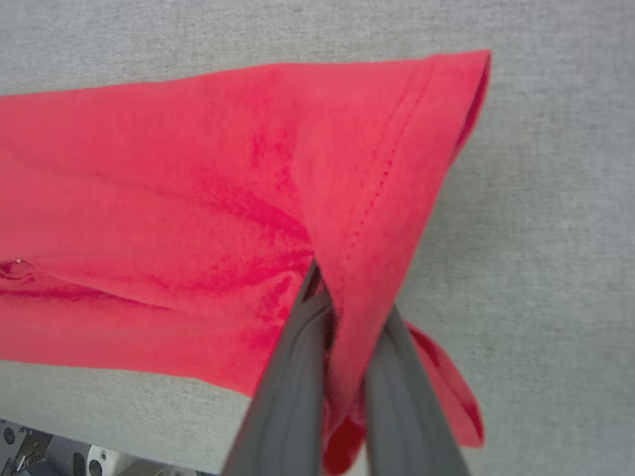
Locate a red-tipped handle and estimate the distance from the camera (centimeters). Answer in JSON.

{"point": null, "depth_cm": null}

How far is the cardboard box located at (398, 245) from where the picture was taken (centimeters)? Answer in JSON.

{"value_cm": null}

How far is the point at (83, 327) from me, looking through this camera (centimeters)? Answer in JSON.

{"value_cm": 17.3}

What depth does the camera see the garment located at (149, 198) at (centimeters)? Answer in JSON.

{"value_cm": 15.9}

